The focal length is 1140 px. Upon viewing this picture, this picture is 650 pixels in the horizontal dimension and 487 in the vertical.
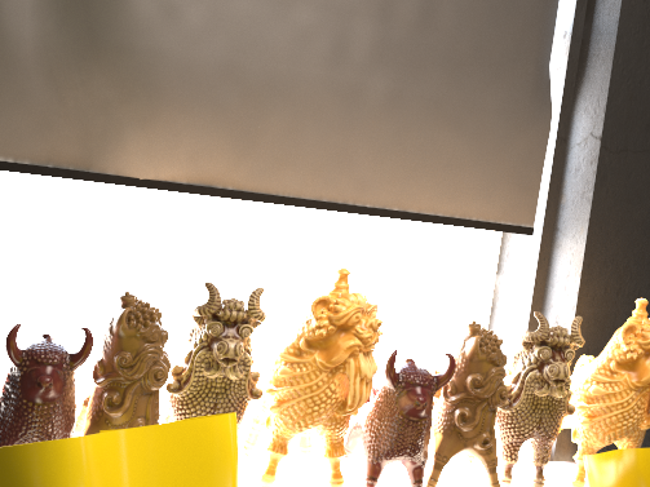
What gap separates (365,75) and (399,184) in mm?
407

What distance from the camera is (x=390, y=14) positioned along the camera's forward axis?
3.93 meters

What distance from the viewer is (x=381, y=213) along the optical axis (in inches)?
158

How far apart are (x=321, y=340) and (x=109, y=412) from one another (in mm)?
608

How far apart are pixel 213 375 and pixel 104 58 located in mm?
1084

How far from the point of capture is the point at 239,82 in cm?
374

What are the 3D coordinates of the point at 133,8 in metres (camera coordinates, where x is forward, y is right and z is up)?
(3.57, -0.60, 0.74)

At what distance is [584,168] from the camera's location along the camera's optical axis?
163 inches

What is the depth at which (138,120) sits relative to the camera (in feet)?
11.9

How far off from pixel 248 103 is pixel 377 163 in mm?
519

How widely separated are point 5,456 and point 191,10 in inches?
71.6

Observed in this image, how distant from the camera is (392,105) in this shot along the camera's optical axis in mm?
3964

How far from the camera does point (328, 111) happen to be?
3.88 m

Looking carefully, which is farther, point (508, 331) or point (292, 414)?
point (508, 331)

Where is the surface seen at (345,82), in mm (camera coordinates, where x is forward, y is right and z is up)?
(3890, 71, 554)

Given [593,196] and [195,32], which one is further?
[593,196]

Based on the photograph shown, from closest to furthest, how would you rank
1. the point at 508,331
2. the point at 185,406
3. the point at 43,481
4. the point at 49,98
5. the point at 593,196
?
1. the point at 43,481
2. the point at 185,406
3. the point at 49,98
4. the point at 593,196
5. the point at 508,331

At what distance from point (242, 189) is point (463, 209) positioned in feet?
2.76

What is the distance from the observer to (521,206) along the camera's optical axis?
4.22 metres

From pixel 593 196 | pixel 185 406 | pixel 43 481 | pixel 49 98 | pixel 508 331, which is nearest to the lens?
pixel 43 481

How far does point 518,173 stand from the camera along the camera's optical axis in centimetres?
420

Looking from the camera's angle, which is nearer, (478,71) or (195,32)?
(195,32)

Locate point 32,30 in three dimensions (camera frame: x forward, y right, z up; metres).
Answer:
(3.49, -0.89, 0.65)
